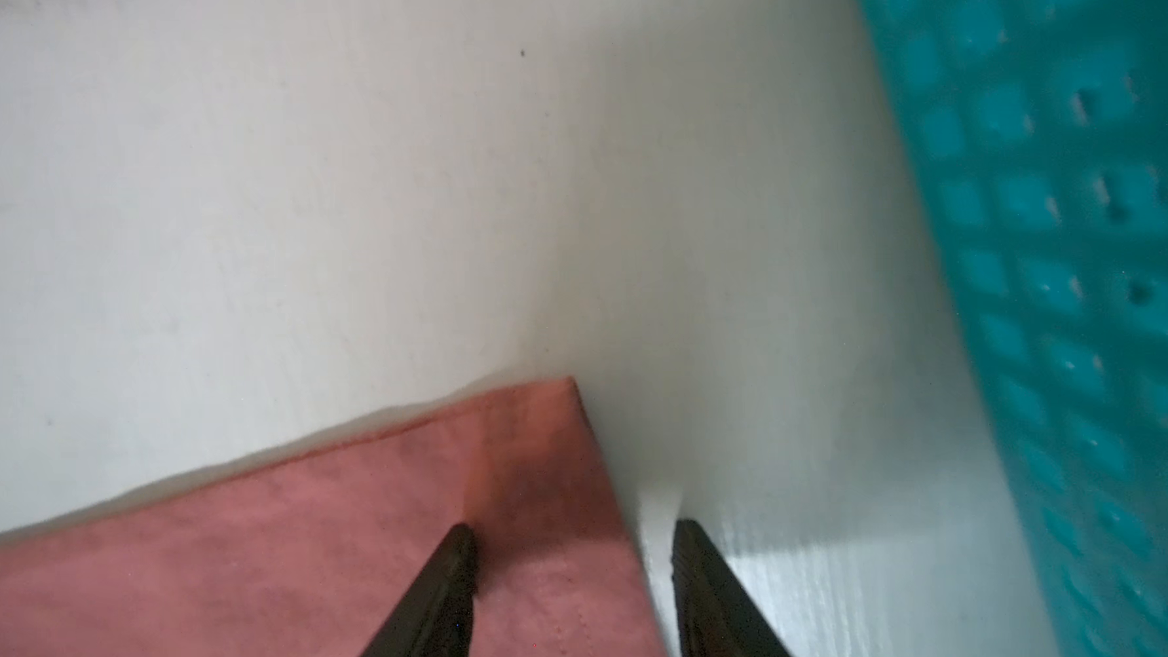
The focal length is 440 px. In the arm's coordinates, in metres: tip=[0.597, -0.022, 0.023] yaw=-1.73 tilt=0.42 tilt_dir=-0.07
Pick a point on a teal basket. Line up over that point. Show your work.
Teal basket: pixel (1027, 17)
Going straight down, the gripper lands at: (567, 540)
Offset right in the picture: about 0.060 m
Offset up in the picture: about 0.085 m
Picture right, in the arm's axes = (cos(yaw), sin(yaw)) = (cos(-1.73), sin(-1.73)) = (-0.159, -0.987)
Picture up, in the arm's axes = (-sin(yaw), cos(yaw)) = (0.987, -0.159)
Move = offset right * picture right + offset up * picture up = 0.060 * (-0.159, -0.987) + 0.085 * (0.987, -0.159) = (0.074, -0.073) m
New position = tip + move = (0.597, -0.022) + (0.074, -0.073) = (0.671, -0.095) m
Distance to move = sqrt(0.074^2 + (-0.073)^2) = 0.104 m
Already lined up (within 0.02 m)? 0.104 >= 0.02, so no
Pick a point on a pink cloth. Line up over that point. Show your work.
Pink cloth: pixel (228, 593)
Going straight down, the gripper lands at: (567, 540)
Offset right in the picture: about -0.081 m
Offset up in the picture: about -0.015 m
Picture right, in the arm's axes = (cos(yaw), sin(yaw)) = (cos(-1.73), sin(-1.73)) = (-0.159, -0.987)
Picture up, in the arm's axes = (-sin(yaw), cos(yaw)) = (0.987, -0.159)
Move = offset right * picture right + offset up * picture up = -0.081 * (-0.159, -0.987) + (-0.015) * (0.987, -0.159) = (-0.002, 0.082) m
New position = tip + move = (0.597, -0.022) + (-0.002, 0.082) = (0.595, 0.060) m
Distance to move = sqrt((-0.002)^2 + 0.082^2) = 0.082 m
Already lined up (within 0.02 m)? 0.082 >= 0.02, so no
